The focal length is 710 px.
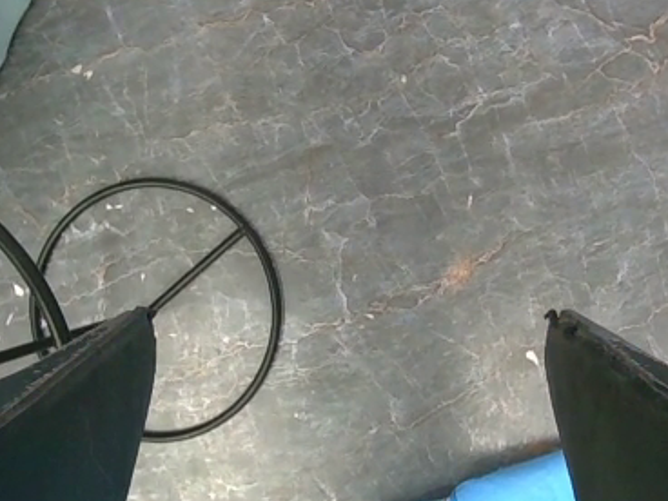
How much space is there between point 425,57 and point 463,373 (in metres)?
0.17

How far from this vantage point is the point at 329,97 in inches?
14.81

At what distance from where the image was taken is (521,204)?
360 mm

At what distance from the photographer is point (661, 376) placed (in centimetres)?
10.4

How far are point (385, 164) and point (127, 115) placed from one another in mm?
146

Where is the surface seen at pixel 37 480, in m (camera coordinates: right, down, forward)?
(-0.040, 0.031, 0.096)

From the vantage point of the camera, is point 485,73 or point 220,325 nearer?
point 485,73

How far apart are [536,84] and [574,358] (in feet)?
0.85

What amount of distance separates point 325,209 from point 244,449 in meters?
0.14

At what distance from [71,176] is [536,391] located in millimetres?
278

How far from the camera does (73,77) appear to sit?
400mm

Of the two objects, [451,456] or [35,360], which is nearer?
[451,456]

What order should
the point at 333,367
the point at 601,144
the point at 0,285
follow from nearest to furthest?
the point at 601,144
the point at 333,367
the point at 0,285

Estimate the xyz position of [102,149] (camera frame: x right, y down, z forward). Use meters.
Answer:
(-0.128, -0.056, 0.398)

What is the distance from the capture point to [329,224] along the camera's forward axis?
377mm

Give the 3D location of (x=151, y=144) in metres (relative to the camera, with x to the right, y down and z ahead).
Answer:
(-0.100, -0.058, 0.393)

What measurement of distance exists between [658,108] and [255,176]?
0.21 meters

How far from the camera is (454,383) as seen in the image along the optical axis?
36.7 cm

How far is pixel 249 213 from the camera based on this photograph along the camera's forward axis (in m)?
0.38

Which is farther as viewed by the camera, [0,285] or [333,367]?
[0,285]

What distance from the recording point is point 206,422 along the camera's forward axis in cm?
38.9

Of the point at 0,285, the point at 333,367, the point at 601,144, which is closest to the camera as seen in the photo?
the point at 601,144

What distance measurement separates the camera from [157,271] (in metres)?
0.39
